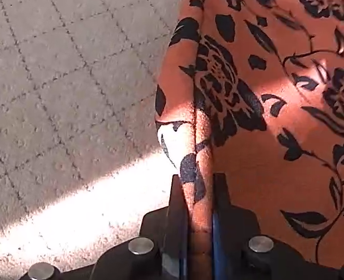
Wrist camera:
The picture puts the orange garment seen at <325, 81> at a depth of 23cm.
Along the depth axis, the point at <210, 59> lies beyond the point at <24, 95> by 3cm.
distance from the orange garment seen at <325, 81> to the point at <65, 127> is roughly 19cm
The estimated depth of the point at <65, 127> from the camera is 16cm.
